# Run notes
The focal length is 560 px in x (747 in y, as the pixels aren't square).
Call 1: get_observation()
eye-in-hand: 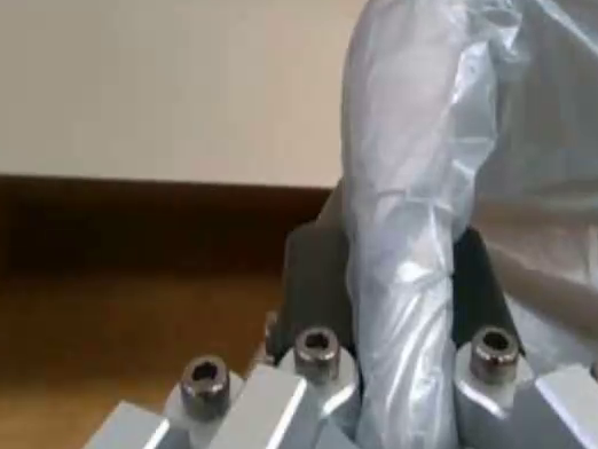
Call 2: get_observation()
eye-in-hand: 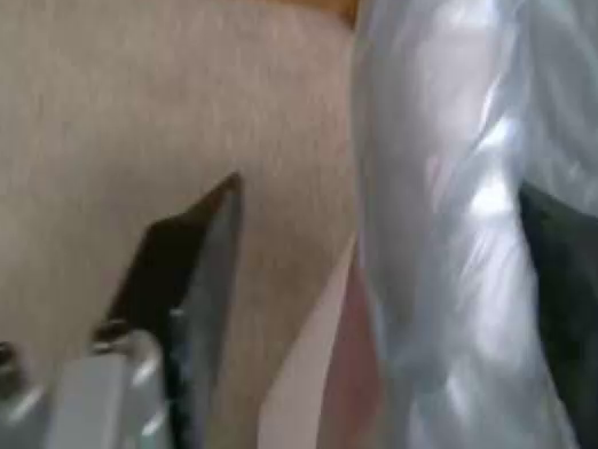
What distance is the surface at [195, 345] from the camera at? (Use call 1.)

0.531 m from the camera.

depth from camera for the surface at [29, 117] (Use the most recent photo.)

Close to 0.356 m.

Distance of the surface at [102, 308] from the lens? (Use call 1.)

Roughly 0.540 m from the viewpoint.

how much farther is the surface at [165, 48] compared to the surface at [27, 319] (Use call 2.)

It's 0.077 m deeper.

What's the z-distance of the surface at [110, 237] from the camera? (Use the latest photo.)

0.349 m, roughly.

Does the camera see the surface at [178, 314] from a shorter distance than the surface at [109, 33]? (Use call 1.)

No.

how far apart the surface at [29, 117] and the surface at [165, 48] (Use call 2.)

Best guess: 0.096 m.

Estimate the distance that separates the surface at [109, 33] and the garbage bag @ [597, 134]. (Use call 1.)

Close to 0.218 m.

